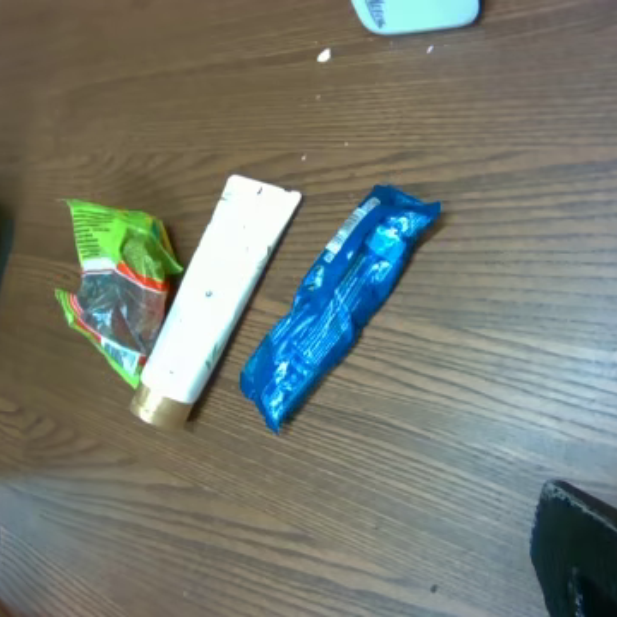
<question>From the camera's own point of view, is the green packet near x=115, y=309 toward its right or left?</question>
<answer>left</answer>
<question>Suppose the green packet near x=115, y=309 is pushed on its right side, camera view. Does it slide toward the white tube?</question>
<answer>no</answer>
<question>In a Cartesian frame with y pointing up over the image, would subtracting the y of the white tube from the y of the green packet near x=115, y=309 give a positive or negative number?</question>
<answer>negative</answer>
